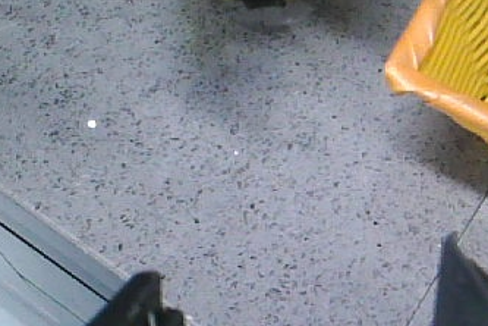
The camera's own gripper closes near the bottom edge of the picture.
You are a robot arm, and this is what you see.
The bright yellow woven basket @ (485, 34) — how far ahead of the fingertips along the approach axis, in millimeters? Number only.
232
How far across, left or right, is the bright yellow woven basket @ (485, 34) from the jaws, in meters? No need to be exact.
0.09 to the right
